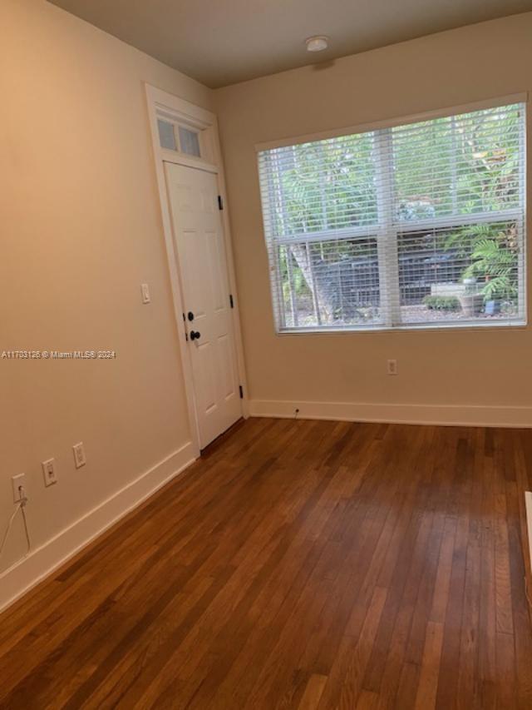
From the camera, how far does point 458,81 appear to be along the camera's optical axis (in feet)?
10.7

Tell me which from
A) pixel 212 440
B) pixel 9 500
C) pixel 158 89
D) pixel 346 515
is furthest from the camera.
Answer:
pixel 212 440

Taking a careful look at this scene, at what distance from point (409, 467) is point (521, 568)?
105cm

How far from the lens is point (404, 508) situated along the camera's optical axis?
8.59 feet

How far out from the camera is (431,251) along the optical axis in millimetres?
3557

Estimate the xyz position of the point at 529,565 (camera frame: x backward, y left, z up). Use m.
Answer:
(-2.06, -1.10, -0.88)

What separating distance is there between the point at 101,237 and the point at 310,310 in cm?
183

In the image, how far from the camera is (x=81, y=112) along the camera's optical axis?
2.61 m

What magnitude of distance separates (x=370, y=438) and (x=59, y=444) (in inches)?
84.4

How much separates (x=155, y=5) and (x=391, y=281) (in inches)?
90.0

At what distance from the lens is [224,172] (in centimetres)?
399

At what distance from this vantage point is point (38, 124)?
2.35 meters

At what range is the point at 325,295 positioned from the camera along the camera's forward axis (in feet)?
12.9

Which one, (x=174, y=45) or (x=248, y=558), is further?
(x=174, y=45)

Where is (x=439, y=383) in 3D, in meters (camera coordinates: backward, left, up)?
(-3.71, -1.31, -0.21)

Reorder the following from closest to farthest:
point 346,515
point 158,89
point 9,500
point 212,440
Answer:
1. point 9,500
2. point 346,515
3. point 158,89
4. point 212,440

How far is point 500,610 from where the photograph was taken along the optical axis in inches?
72.8

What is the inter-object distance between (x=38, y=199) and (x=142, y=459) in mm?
1585

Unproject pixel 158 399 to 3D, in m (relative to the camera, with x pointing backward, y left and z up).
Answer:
(-3.20, 0.70, -0.29)

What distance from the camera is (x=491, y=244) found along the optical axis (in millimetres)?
3402

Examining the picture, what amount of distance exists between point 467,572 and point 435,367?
1856 millimetres

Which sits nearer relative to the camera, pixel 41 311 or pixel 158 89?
pixel 41 311

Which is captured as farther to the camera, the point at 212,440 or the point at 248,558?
the point at 212,440
